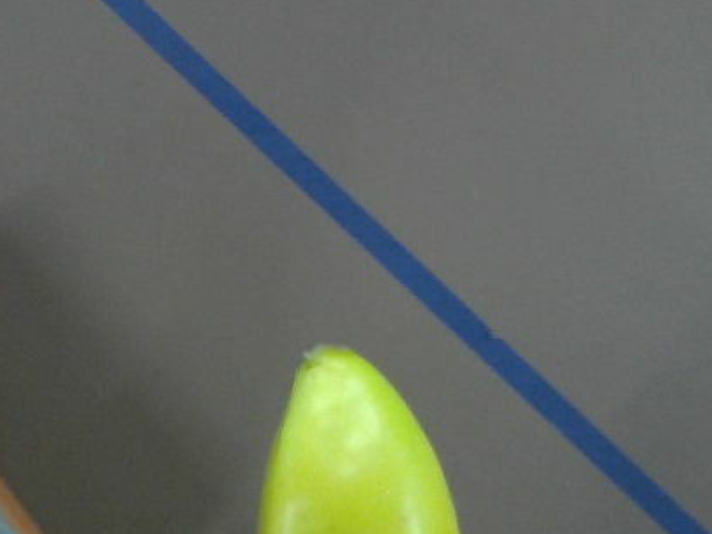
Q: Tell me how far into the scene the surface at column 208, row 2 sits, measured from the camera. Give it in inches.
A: 11 in or so.
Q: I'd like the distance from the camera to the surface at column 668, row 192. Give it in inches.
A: The depth is 12 in.
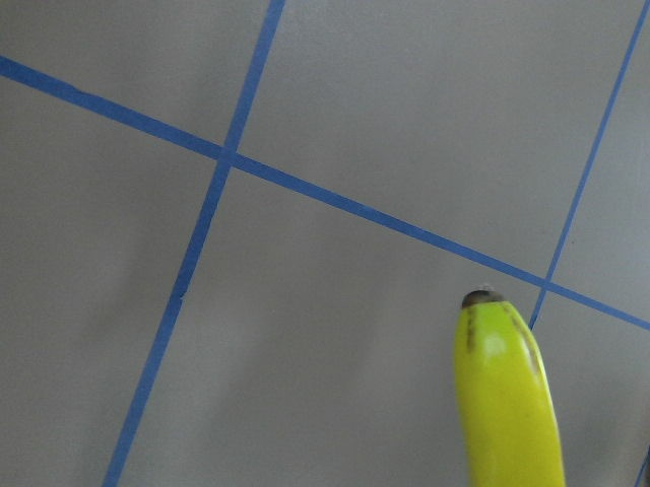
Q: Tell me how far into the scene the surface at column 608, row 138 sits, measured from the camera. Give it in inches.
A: 22 in or so.
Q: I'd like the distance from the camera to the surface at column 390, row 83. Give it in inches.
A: The depth is 16 in.
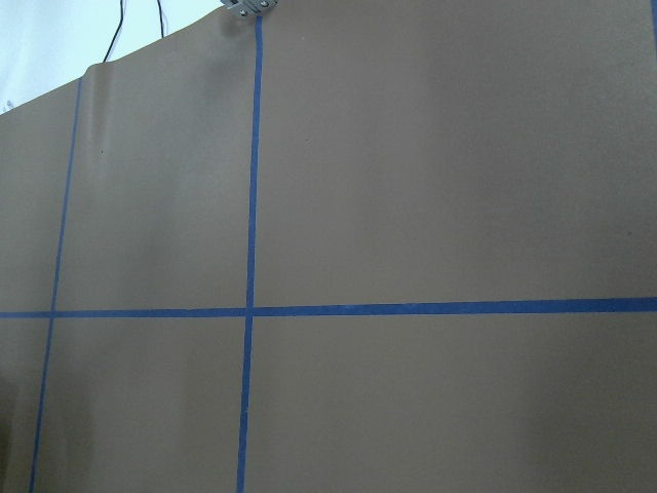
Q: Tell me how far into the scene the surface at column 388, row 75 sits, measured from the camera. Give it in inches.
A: 19 in or so.
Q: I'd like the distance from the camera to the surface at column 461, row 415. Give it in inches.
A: The depth is 15 in.
